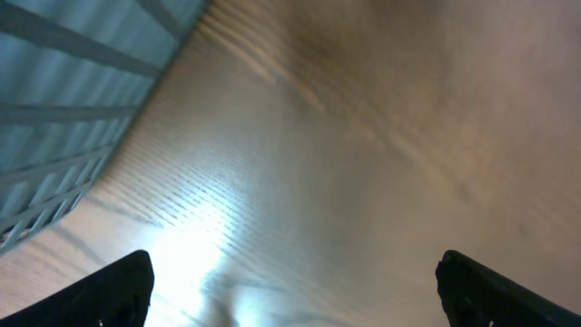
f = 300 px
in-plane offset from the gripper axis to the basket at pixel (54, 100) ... left: 11.0 cm, then up: 3.9 cm
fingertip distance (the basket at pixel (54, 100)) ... 13.4 cm
